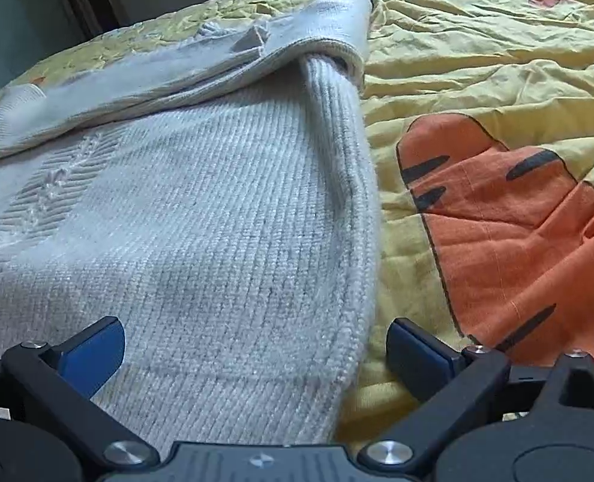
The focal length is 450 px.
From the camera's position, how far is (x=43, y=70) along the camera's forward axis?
789mm

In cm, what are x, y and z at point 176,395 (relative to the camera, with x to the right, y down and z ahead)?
(-4.3, 5.7, 15.1)

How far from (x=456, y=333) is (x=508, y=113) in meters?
0.13

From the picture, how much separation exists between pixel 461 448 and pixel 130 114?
15.16 inches

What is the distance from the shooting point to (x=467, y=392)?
0.08m

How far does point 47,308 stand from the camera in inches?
7.50

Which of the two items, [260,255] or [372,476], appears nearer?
[372,476]

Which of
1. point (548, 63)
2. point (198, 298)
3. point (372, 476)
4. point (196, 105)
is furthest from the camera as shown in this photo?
point (196, 105)

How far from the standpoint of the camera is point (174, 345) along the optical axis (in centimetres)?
16.8

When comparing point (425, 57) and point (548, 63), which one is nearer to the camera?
point (548, 63)

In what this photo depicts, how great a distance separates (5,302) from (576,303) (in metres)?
0.26

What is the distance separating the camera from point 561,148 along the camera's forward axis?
189 millimetres

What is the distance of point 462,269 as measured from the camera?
16.6 cm

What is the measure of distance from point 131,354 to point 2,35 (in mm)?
1512

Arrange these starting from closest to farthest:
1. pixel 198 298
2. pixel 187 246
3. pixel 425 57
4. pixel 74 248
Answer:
pixel 198 298 → pixel 187 246 → pixel 74 248 → pixel 425 57

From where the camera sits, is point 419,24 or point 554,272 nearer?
point 554,272

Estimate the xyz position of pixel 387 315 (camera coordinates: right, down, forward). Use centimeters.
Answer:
(3.4, 2.8, 16.4)

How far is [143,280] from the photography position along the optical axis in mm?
191

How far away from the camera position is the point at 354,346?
0.14m

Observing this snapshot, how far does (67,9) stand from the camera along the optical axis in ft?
4.85

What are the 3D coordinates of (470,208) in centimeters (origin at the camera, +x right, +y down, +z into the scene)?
(7.7, -1.3, 18.8)

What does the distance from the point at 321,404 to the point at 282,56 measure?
0.27 metres

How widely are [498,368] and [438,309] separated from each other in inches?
2.91
